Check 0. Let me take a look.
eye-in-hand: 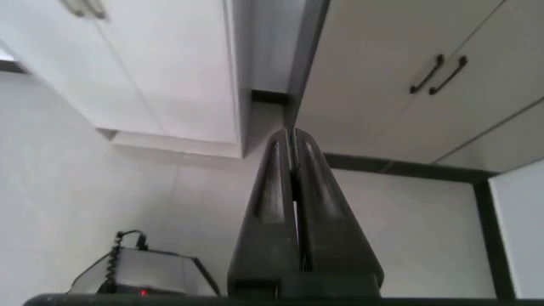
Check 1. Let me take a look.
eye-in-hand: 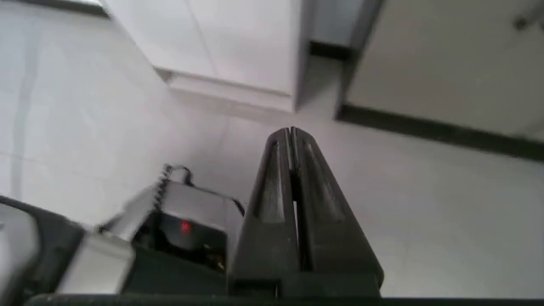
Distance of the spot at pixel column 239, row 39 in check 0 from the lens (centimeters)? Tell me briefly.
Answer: Its depth is about 68.8 centimeters.
